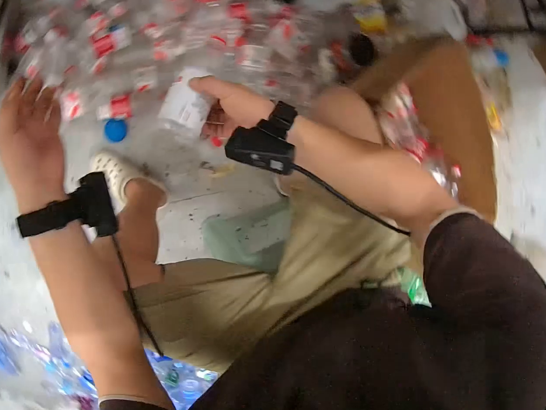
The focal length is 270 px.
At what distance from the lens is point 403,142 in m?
0.716

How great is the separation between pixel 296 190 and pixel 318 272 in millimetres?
129

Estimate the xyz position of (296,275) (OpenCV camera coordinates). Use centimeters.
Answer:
(3.8, 10.7, 39.7)

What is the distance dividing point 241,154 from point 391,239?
0.284 metres

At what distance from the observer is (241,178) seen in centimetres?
77.2

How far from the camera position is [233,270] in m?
0.472

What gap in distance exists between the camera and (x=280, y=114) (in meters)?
0.290

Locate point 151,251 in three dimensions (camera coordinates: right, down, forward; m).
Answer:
(-0.219, 0.089, 0.450)

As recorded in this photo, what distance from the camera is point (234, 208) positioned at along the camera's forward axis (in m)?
0.792

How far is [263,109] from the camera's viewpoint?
28.3 cm

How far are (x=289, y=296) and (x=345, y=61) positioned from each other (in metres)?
0.619

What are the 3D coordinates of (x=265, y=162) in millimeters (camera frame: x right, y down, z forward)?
(-7, -42, 264)

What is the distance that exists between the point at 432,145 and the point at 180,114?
0.787 meters

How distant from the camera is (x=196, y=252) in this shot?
2.575 feet

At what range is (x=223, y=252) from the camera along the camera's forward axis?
819 millimetres

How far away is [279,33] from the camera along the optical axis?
21.14 inches

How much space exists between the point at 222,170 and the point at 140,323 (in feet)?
1.697

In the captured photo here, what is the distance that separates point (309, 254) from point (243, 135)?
0.702ft
